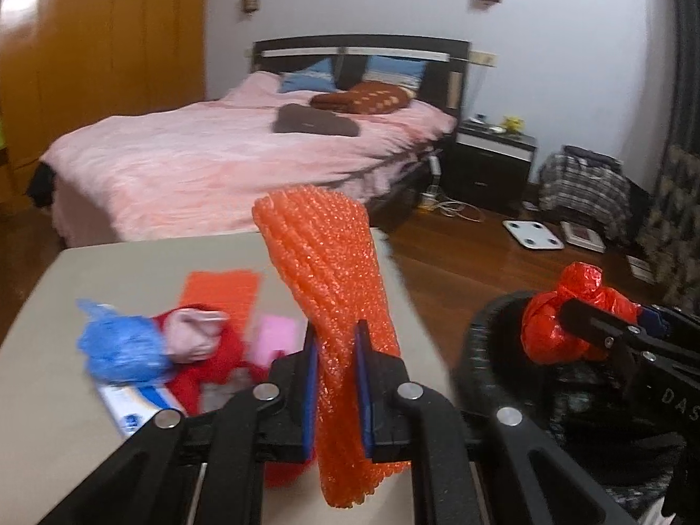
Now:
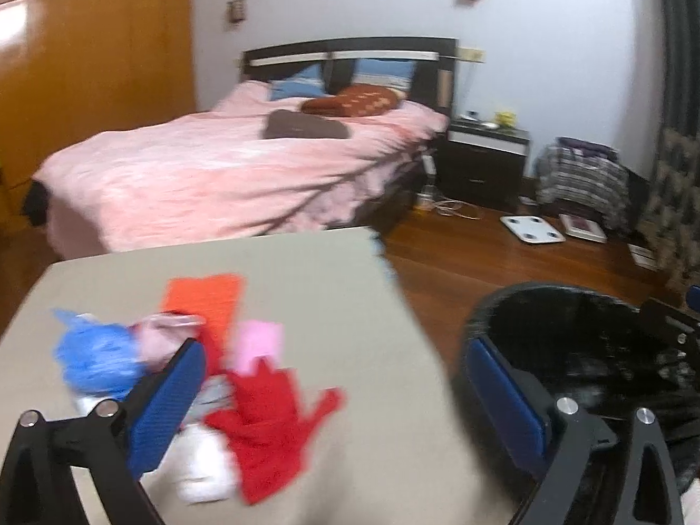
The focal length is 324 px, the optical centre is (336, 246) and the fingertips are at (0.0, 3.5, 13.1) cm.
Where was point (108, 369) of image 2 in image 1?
[135, 360]
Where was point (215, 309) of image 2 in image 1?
[235, 304]
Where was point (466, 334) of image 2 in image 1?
[467, 337]
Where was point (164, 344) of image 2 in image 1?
[192, 338]
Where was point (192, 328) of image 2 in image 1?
[217, 323]
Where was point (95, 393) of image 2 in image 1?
[119, 382]
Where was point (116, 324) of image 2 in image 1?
[141, 317]
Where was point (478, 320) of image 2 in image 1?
[480, 324]
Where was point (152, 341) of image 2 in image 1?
[181, 335]
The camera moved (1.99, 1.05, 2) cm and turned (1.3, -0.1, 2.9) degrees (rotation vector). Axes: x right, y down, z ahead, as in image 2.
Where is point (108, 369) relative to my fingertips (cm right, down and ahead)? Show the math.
Match in image 1: (135, 360)
Lens distortion: too large to triangulate
Depth ≈ 19.9 cm
Right of the camera ≈ -18.3 cm
Down from the camera ≈ 9.9 cm
Offset = (right, down, depth) - fingertips = (-18.3, 9.9, 19.9) - (0.0, 3.5, 13.1) = (-18.3, 6.4, 6.8) cm
Would closing now pinch that exact spot? no
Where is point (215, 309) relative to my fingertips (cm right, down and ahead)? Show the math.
Match in image 1: (235, 304)
Lens distortion: too large to triangulate
Depth ≈ 31.6 cm
Right of the camera ≈ -12.5 cm
Down from the camera ≈ 6.5 cm
Offset = (right, down, depth) - fingertips = (-12.5, 6.5, 31.6) - (0.0, 3.5, 13.1) = (-12.5, 3.0, 18.5) cm
Would closing now pinch that exact spot? no
